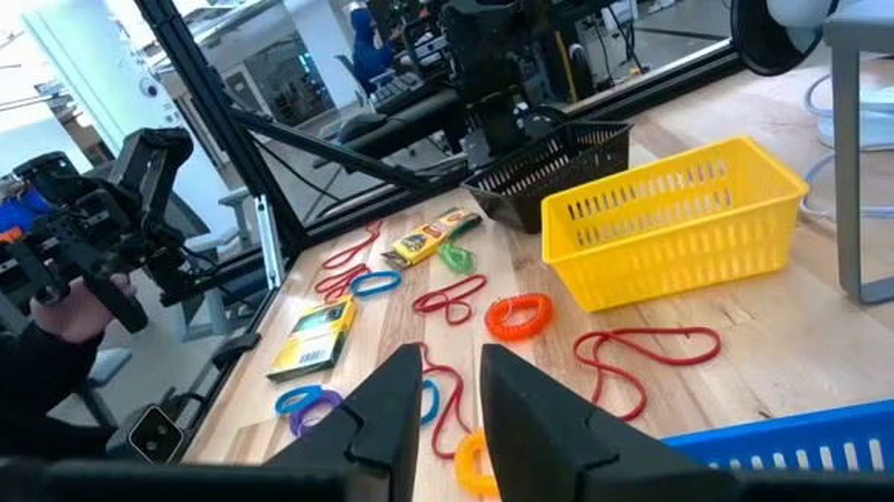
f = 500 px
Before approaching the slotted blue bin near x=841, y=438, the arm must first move 14.0 centimeters to the right and 5.5 centimeters down.
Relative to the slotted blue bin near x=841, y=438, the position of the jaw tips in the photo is higher.
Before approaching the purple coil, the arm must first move 9.7 centimeters to the left and 19.3 centimeters down.
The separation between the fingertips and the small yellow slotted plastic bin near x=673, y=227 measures 25.5 centimeters.
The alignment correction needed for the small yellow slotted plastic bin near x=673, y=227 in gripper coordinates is 15.5 centimeters to the right and 2.2 centimeters down.
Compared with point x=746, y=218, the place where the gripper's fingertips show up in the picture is lower.
